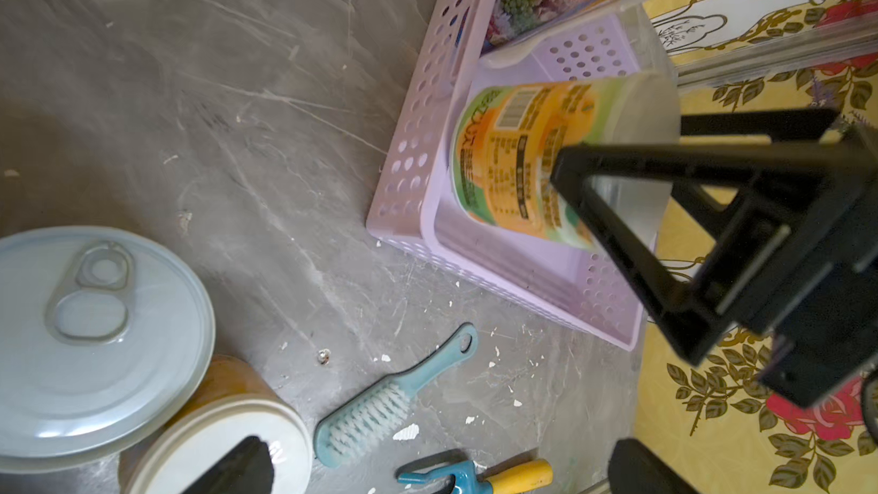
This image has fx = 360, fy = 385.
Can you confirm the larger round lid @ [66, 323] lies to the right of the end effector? no
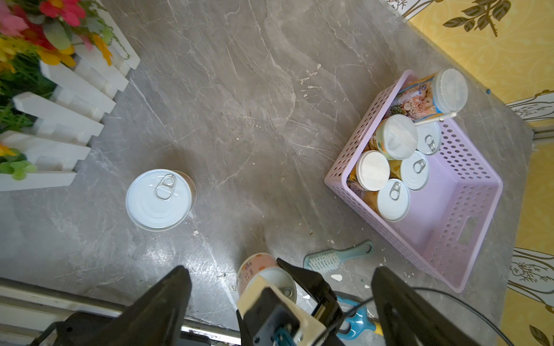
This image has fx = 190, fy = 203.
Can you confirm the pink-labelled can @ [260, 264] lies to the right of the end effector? no
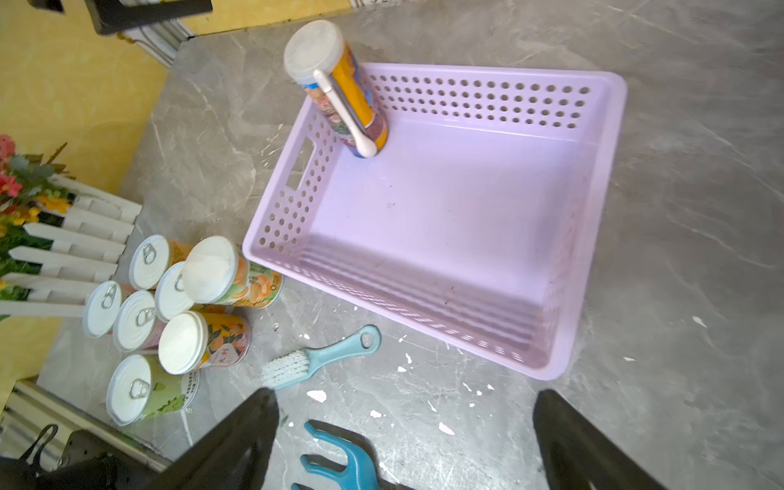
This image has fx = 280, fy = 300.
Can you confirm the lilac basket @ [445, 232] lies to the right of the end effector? yes
